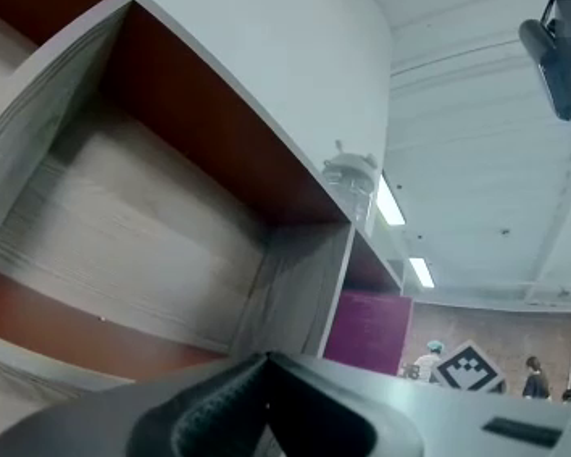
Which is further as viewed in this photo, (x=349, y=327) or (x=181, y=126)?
(x=349, y=327)

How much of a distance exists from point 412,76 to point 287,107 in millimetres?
1584

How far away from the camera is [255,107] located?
0.180m

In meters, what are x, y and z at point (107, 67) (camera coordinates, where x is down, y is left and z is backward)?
(-0.144, 0.153, -0.158)

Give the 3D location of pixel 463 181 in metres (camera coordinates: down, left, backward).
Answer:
(-0.448, -1.719, -2.078)

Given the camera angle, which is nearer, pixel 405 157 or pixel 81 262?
pixel 81 262

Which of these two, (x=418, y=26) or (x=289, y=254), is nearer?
(x=289, y=254)

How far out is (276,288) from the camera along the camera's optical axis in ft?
1.008

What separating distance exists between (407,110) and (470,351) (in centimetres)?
193.3

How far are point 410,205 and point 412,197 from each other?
0.159 m

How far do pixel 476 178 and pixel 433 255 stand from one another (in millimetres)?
1841

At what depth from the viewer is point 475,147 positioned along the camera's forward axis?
1.721 m

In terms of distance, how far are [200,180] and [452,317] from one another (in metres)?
5.200

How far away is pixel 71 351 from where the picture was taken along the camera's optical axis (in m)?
0.161

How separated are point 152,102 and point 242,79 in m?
0.187

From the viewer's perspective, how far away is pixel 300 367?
90 mm

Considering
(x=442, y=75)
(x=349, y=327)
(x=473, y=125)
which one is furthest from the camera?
(x=473, y=125)

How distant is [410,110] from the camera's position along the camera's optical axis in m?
1.681

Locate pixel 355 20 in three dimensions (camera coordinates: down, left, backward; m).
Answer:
(-0.784, -0.281, -0.749)

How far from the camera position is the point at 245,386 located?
85 mm

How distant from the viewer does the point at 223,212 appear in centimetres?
30.5

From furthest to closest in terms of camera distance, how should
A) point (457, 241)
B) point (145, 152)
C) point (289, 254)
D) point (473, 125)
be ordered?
point (457, 241), point (473, 125), point (289, 254), point (145, 152)

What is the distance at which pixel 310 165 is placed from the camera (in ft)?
0.759
